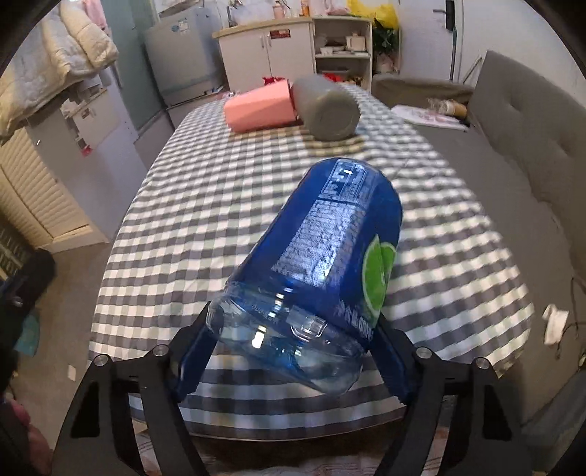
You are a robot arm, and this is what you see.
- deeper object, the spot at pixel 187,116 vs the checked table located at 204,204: spot at pixel 187,116
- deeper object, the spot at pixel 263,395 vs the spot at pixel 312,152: spot at pixel 312,152
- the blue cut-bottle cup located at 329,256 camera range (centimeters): 8.5
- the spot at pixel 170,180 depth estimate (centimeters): 24.7
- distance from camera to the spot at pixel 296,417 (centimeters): 9.9
